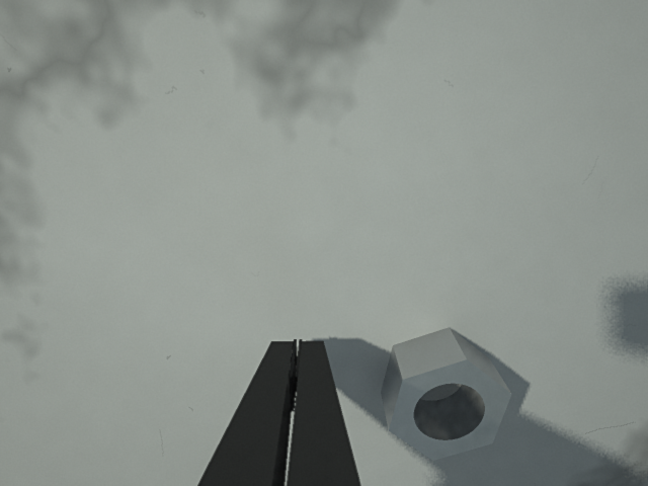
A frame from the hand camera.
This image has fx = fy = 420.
**Question:** quick check: point <547, 452> or point <138, 188> closer to cam?
**Answer:** Point <138, 188>

**Question:** quick check: the nut located at <453, 412> or point <182, 135> closer to cam?
**Answer:** Point <182, 135>

**Question:** quick check: point <165, 124> or point <116, 381> closer to cam?
**Answer:** Point <165, 124>

**Question:** quick check: point <459, 424> or point <201, 70> closer to cam?
**Answer:** Point <201, 70>

**Question:** How far is it from the nut located at <453, 412> over to point <459, 424> in centimetres?
**Answer:** 0.6 centimetres

**Question:** Between point <201, 70> and point <547, 452>, what's the distance in centimetres?
**Answer:** 20.1 centimetres

**Question:** need distance point <165, 124> to point <182, 135>
I need it in centimetres.
**Answer:** 0.6 centimetres

**Question:** Estimate, in the real 3D scene, the distance from point <116, 381> to point <138, 188>. I need it in centimetres.
**Answer:** 7.9 centimetres

